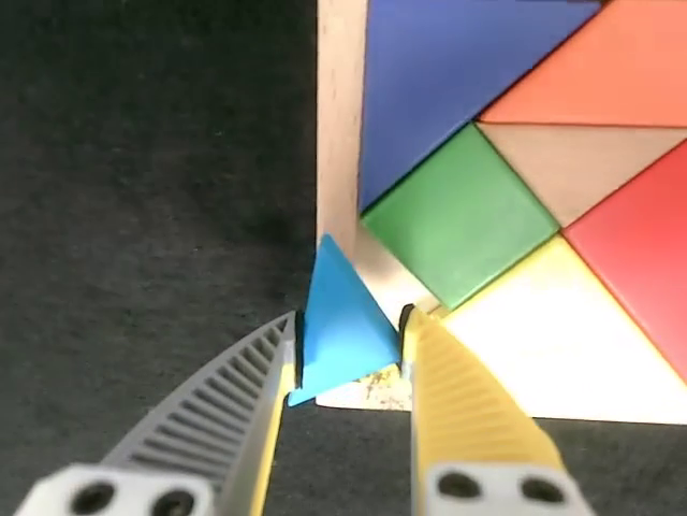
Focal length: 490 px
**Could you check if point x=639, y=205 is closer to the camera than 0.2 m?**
yep

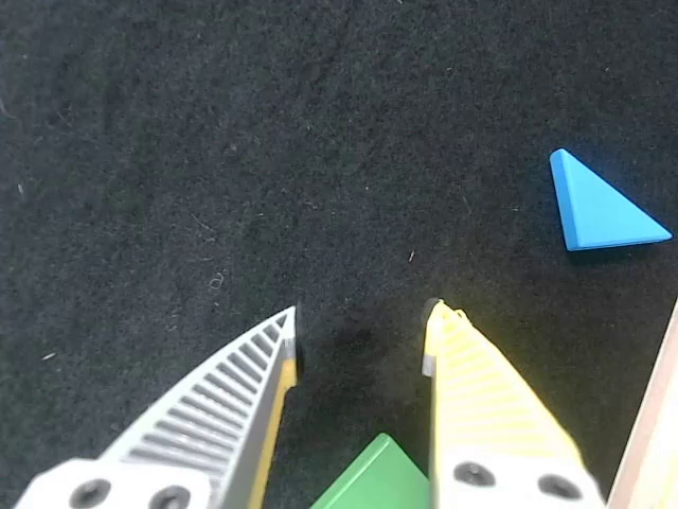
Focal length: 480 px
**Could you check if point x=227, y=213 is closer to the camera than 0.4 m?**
yep

